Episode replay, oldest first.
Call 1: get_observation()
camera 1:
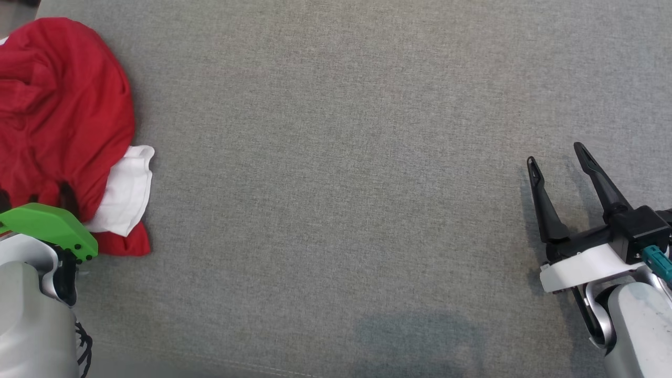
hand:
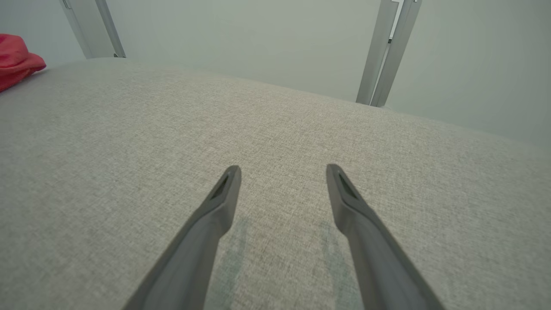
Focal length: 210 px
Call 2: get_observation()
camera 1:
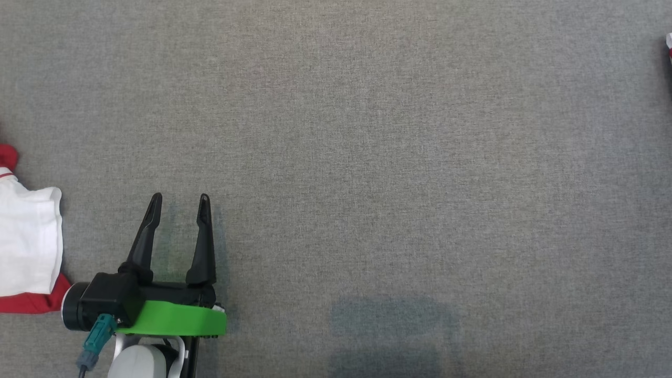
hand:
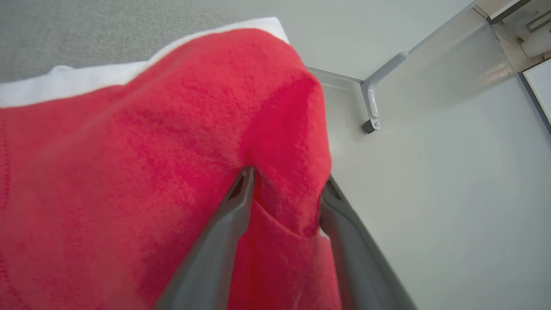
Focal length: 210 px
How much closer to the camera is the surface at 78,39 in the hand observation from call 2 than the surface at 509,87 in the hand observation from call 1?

0.263 m

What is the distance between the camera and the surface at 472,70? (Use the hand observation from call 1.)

0.424 m

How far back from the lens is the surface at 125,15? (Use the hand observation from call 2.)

0.172 m

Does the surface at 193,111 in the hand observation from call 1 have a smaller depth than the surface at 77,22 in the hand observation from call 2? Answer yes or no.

No

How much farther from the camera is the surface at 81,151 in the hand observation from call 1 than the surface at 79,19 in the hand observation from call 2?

0.023 m

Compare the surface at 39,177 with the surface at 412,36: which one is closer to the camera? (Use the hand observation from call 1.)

The surface at 39,177

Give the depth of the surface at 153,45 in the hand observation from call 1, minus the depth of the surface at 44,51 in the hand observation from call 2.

0.656 m

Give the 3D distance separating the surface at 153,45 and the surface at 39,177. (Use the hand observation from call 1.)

0.814 m

